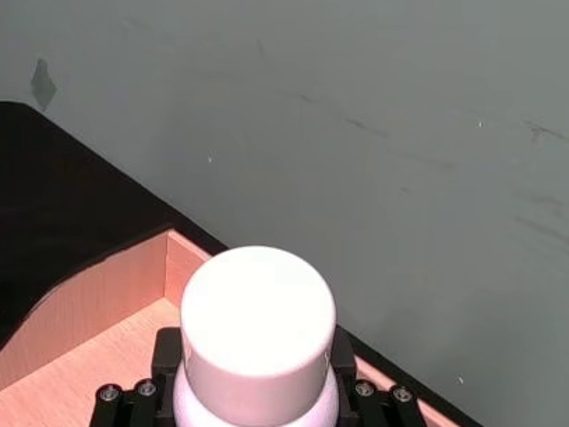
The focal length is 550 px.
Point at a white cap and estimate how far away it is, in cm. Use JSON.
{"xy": [255, 304], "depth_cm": 12.2}
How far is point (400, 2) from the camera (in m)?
0.363
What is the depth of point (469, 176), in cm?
36.6
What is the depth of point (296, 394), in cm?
11.6
